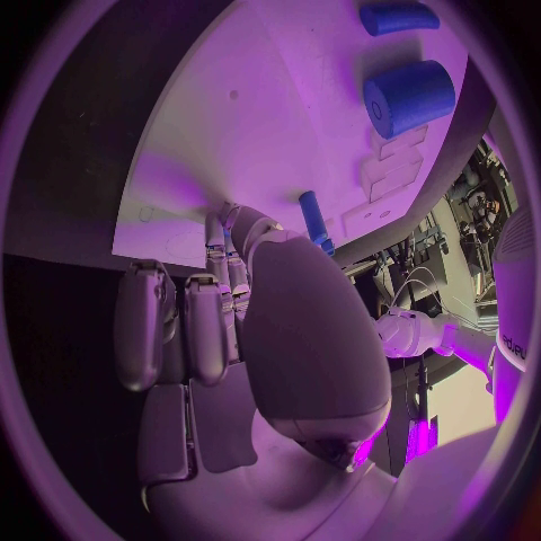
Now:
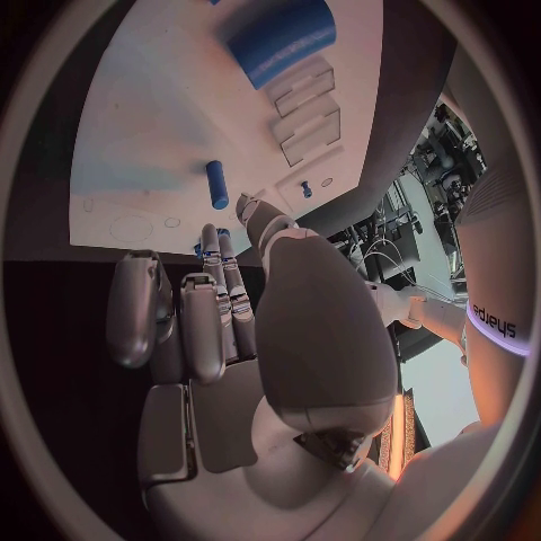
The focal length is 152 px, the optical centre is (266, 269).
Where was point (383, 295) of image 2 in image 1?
[420, 324]
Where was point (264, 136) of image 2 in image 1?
[354, 172]
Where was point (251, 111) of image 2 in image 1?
[354, 147]
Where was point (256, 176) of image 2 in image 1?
[332, 206]
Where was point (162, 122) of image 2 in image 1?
[272, 135]
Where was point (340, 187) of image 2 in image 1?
[391, 217]
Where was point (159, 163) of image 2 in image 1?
[250, 181]
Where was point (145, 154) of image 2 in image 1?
[238, 167]
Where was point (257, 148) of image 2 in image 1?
[344, 181]
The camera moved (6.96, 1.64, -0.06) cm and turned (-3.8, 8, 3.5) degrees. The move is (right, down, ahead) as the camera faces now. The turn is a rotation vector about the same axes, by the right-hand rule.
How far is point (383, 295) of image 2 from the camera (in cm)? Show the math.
Match in image 1: (420, 324)
Lens distortion: too large to triangulate
Depth by eye ≈ 32.8 cm
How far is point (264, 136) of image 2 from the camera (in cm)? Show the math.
Match in image 1: (354, 172)
Lens distortion: too large to triangulate
Depth by eye ≈ 13.6 cm
